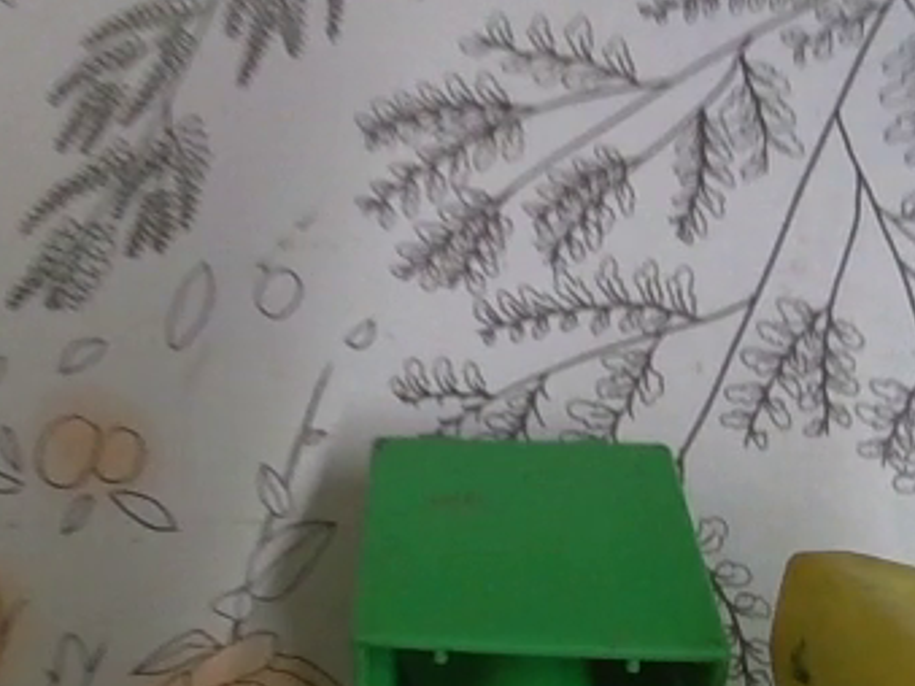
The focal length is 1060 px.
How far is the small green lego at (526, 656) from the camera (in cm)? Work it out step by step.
True size ≈ 3.1 cm
Endpoints: (354, 656), (727, 656)
Size in the image = 727 - 354 = 373 px
Depth = focal length * true size / size in the image = 1060 * 3.1 / 373 = 8.8 cm
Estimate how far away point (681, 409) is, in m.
0.12
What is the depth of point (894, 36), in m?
0.13
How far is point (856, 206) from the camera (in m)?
0.13
